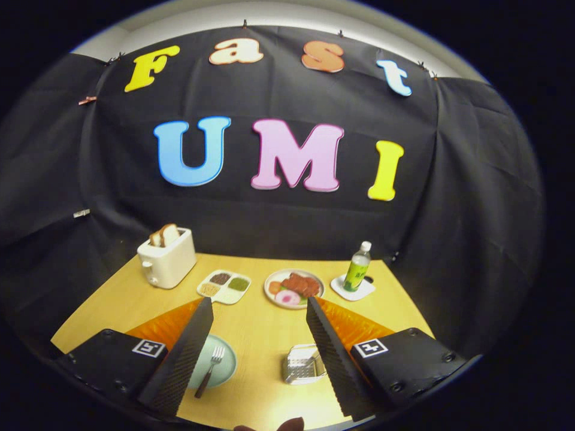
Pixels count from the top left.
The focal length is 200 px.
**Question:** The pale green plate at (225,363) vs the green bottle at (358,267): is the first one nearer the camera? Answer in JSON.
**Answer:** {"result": true}

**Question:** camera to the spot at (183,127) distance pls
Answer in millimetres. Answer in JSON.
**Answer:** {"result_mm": 625}

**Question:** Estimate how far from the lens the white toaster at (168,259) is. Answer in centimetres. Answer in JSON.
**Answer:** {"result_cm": 53.2}

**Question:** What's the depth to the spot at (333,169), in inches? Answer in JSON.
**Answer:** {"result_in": 29.3}

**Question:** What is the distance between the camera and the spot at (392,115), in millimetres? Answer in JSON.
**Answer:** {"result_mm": 664}

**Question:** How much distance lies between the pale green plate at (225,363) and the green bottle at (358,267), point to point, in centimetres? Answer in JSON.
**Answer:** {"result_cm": 46.9}

